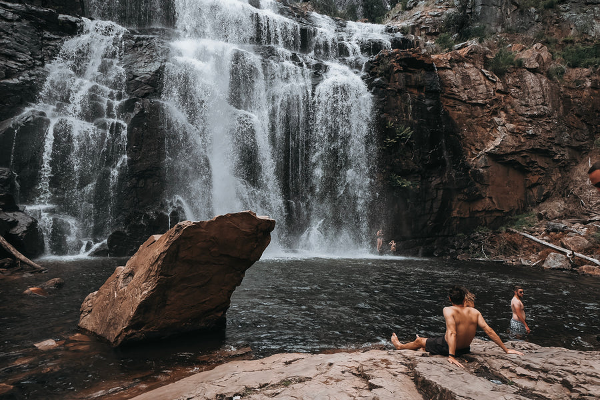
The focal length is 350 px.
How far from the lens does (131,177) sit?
16.4m

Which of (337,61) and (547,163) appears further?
(337,61)

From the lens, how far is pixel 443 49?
24.7 m

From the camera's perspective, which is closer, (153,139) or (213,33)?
(153,139)

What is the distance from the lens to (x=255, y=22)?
24.3 m

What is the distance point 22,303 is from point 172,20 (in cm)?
2159

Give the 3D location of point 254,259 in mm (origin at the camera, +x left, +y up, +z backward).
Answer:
(754, -974, -5711)

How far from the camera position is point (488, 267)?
15.1m

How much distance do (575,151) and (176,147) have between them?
22.8 m

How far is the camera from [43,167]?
15508mm

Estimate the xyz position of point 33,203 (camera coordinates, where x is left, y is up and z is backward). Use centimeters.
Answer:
(1151, -16, -1495)

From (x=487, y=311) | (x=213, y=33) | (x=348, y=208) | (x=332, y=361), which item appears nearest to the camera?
(x=332, y=361)

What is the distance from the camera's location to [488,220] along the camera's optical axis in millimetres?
20016

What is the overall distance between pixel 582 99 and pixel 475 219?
984 centimetres

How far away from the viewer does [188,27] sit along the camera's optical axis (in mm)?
23125

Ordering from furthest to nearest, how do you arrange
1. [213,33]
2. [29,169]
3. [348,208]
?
[213,33] > [348,208] > [29,169]

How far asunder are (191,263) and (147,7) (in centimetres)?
2326

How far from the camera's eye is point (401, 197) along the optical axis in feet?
65.0

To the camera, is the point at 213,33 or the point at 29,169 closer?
the point at 29,169

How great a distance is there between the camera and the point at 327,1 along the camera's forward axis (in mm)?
35438

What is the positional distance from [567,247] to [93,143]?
22597 mm

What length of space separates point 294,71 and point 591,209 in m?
18.3

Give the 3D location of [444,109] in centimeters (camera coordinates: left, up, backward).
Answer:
(-853, 534, -2045)
